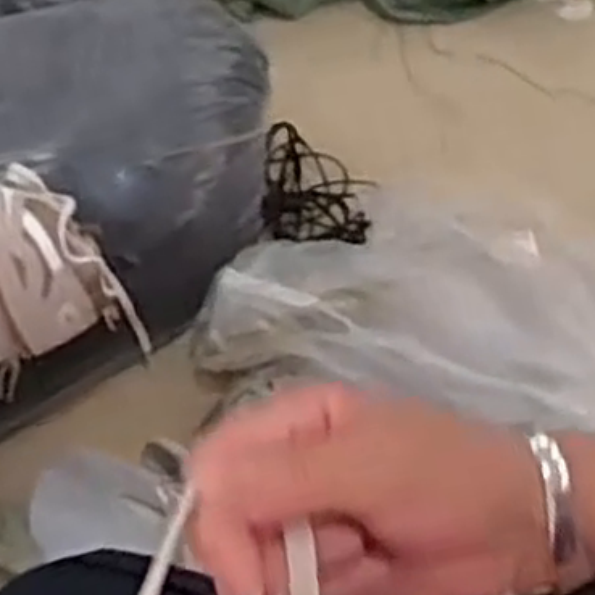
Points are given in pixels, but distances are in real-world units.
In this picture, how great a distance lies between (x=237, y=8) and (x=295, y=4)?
0.077m

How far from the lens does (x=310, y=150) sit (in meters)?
1.172

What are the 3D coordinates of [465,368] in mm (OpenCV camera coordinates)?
(145, 61, 965)

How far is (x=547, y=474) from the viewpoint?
363 mm

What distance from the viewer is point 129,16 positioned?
1090 mm

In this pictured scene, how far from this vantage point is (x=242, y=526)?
319 millimetres

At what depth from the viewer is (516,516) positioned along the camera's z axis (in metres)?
0.349

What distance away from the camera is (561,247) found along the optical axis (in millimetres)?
1087

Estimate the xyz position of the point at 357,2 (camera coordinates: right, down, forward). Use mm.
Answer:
(72, -358, 1316)

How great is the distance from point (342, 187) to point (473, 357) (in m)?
0.274

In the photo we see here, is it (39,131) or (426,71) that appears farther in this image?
(426,71)

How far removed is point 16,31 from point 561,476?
0.889 metres

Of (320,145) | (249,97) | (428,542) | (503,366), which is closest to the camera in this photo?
(428,542)

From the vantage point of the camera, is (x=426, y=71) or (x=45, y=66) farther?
(x=426, y=71)

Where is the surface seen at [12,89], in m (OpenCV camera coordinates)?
(-0.289, -0.210, 1.110)

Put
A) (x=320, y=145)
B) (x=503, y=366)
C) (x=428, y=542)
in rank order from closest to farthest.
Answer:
1. (x=428, y=542)
2. (x=503, y=366)
3. (x=320, y=145)

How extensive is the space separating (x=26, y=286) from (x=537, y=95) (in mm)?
643

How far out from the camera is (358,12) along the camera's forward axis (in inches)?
51.70

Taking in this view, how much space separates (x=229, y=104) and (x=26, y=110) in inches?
8.30

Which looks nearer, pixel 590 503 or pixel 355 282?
pixel 590 503

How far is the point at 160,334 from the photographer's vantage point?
1065mm

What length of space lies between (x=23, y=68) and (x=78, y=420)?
1.174 ft

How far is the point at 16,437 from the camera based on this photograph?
3.325 ft
